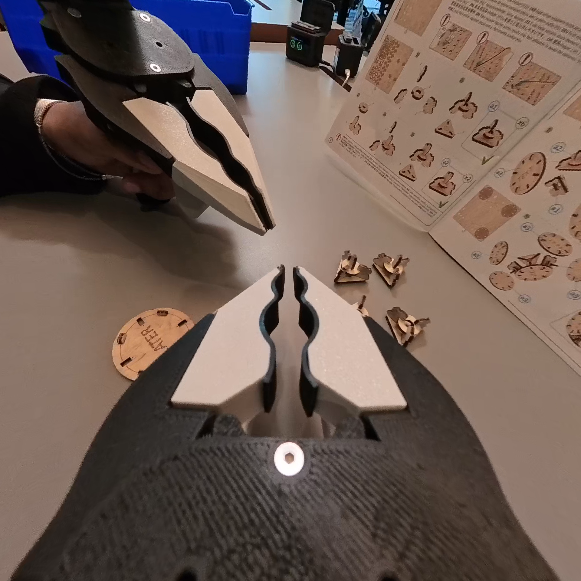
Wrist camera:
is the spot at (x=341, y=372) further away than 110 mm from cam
no
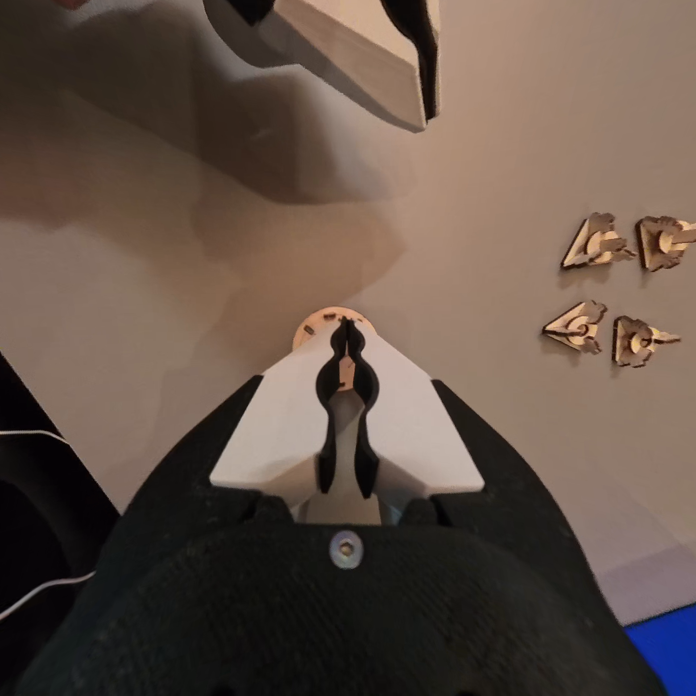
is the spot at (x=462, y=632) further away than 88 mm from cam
no
